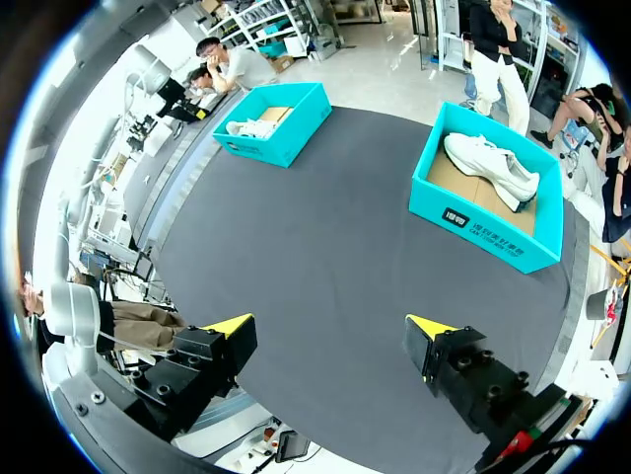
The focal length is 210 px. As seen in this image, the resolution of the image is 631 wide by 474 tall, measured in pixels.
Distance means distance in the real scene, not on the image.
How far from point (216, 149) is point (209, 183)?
0.711ft

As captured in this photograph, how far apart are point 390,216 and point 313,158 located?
31.2 centimetres

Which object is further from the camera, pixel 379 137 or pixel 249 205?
pixel 249 205

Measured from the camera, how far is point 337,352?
0.431 metres

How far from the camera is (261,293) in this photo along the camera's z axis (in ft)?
1.729

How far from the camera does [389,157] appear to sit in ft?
1.767

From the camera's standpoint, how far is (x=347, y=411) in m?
0.376

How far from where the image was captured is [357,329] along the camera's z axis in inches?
17.10

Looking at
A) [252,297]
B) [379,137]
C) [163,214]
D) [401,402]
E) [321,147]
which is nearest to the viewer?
[401,402]

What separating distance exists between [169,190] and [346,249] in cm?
124.0

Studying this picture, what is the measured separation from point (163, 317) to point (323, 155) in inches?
64.96

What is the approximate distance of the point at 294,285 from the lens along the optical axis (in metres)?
0.508

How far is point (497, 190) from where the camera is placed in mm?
406

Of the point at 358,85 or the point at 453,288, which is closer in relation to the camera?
the point at 453,288

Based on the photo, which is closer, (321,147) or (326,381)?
(326,381)

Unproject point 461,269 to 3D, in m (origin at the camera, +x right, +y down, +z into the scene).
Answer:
(0.299, 0.059, 0.404)

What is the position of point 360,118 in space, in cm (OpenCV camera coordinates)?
(10.1, -42.6, 61.7)

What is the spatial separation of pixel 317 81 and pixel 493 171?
2623 millimetres

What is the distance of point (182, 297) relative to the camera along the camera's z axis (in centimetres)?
62.0

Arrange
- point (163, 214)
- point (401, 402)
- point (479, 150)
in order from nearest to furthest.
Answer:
1. point (401, 402)
2. point (479, 150)
3. point (163, 214)

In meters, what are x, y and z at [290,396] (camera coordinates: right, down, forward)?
(-0.105, 0.397, 0.422)

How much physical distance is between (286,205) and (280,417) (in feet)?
2.009

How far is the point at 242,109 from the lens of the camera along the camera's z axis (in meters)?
0.693
